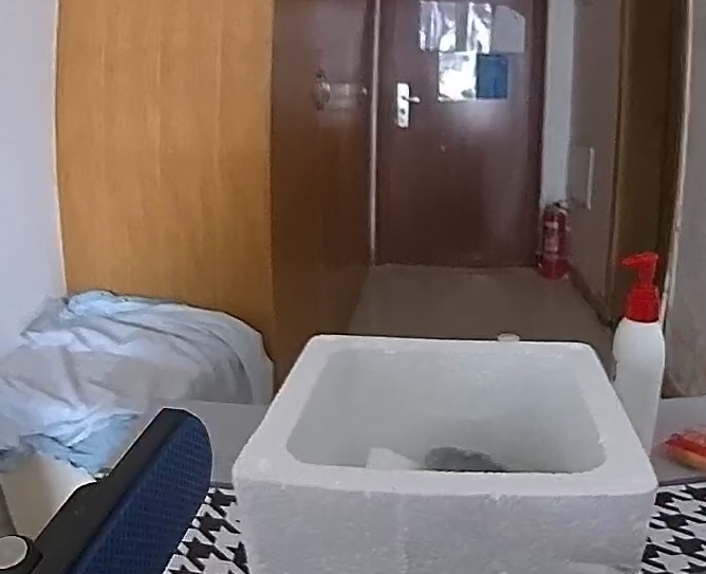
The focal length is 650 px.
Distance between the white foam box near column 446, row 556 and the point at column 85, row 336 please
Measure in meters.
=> 1.37 metres.
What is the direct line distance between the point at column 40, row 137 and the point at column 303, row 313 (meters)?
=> 0.92 metres.
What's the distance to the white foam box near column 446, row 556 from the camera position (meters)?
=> 0.26 metres.
